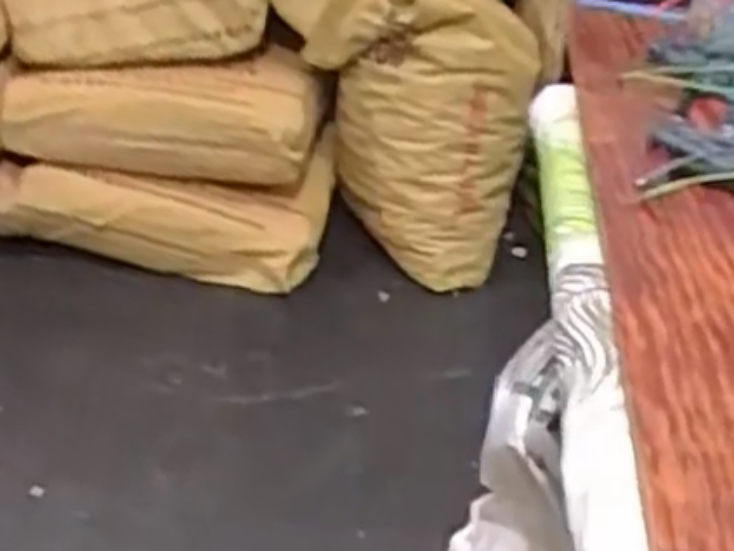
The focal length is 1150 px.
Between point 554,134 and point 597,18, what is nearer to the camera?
point 554,134

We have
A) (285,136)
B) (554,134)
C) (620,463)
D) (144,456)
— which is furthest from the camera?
(285,136)

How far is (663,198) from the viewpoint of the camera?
0.861 m

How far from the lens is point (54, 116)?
6.292 ft

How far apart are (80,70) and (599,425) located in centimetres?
142.7

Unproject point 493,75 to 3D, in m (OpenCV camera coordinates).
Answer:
(0.204, -0.322, 1.834)

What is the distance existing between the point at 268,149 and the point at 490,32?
1.301 feet

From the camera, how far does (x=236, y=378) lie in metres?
1.761

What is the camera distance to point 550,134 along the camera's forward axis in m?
0.979

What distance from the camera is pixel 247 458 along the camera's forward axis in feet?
5.502

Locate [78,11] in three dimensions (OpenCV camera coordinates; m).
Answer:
(-0.459, -0.422, 1.851)

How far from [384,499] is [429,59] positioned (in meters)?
0.676

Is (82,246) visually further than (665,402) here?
Yes

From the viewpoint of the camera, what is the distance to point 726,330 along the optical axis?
71.3cm

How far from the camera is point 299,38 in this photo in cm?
187.7

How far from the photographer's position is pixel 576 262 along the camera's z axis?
812 mm

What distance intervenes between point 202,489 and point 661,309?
0.948m

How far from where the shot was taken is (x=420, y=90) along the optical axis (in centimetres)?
182.7

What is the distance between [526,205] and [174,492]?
86.1 centimetres

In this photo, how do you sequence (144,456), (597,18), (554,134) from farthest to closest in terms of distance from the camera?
(144,456), (597,18), (554,134)

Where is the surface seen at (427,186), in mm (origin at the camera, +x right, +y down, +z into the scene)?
(100, -147, 1892)

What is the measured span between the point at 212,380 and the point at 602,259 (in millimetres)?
1042

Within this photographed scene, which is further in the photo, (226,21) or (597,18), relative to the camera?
(226,21)
